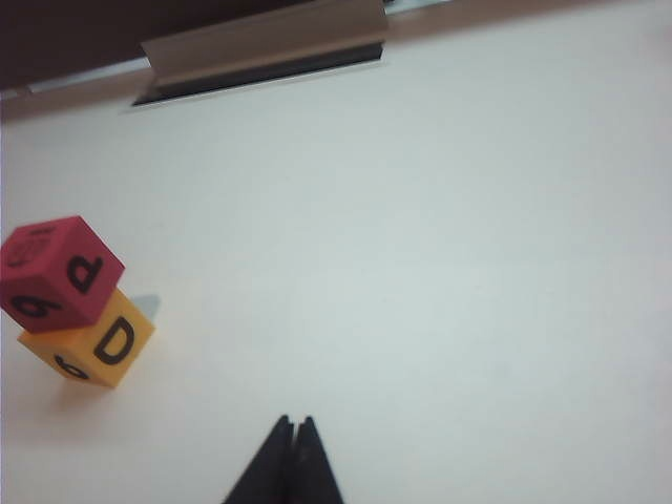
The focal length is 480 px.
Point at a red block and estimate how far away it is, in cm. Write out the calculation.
Location: (59, 273)
Edge pixels: (54, 221), (67, 328)
Apparent size = √((67 − 54)² + (328 − 221)²) = 108 px
Actual size ≈ 6.8 cm
Distance = focal length × actual size / apparent size = 480 × 6.8 / 108 = 30.2 cm
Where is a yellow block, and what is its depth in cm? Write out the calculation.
Location: (97, 354)
Edge pixels: (59, 372), (120, 292)
Apparent size = √((120 − 59)² + (372 − 292)²) = 101 px
Actual size ≈ 7.0 cm
Distance = focal length × actual size / apparent size = 480 × 7.0 / 101 = 33.3 cm
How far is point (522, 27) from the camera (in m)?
0.531
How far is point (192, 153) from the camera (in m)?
0.539
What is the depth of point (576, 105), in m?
0.405
